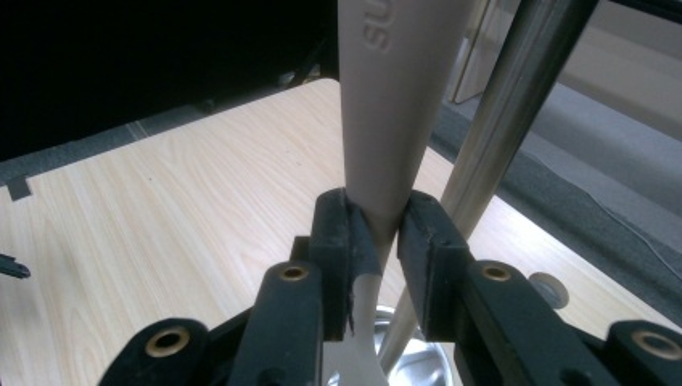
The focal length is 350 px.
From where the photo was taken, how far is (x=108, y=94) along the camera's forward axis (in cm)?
69.2

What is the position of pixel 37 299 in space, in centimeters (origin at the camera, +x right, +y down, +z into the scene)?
(-31.7, 11.2, 36.5)

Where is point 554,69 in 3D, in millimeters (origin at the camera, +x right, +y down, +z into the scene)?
(68, -39, 110)

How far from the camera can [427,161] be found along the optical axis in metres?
0.558

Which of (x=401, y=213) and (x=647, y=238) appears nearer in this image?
(x=401, y=213)

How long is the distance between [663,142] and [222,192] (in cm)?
219.2

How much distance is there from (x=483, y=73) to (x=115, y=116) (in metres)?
1.599

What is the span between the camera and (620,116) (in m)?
1.849

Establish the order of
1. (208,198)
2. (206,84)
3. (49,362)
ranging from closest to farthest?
(49,362) < (208,198) < (206,84)

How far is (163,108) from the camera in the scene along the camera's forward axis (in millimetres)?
771

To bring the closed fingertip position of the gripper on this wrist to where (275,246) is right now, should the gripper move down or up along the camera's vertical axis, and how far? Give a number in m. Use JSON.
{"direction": "down", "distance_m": 0.057}

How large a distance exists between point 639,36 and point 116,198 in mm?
1566

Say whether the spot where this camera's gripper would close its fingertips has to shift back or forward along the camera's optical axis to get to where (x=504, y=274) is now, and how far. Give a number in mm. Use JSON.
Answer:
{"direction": "back", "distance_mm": 42}

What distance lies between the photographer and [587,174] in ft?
5.016

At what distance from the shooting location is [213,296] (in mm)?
383

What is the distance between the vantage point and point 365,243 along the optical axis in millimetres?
87

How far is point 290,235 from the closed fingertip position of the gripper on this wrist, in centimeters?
34.2

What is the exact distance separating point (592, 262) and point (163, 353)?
1527 millimetres

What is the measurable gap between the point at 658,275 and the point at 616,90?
67.8 centimetres

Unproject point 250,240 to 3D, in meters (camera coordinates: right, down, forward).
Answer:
(-0.111, 0.058, 0.434)

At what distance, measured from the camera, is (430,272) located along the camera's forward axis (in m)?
0.077

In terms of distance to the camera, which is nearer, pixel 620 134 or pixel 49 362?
pixel 49 362

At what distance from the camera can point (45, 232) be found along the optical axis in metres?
0.417

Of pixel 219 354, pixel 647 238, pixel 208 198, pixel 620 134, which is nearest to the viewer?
pixel 219 354

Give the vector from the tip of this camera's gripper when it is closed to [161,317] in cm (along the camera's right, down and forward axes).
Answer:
(-19.5, 12.1, 25.1)

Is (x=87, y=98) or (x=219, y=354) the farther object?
(x=87, y=98)

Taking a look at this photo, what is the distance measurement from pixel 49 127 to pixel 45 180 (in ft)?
0.929
